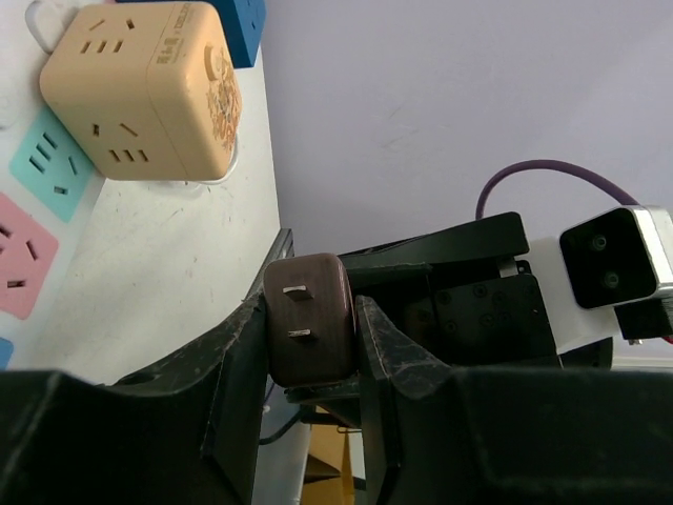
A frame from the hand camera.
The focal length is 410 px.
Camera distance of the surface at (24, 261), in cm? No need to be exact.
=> Somewhere near 15 cm.
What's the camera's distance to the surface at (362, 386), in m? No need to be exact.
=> 0.11 m from the camera.
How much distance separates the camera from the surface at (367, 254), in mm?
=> Close to 178 mm.
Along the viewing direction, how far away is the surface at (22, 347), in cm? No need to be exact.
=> 14 cm or so.
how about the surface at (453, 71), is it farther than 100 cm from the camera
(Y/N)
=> N
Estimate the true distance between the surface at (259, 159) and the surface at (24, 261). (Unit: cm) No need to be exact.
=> My estimate is 45 cm.
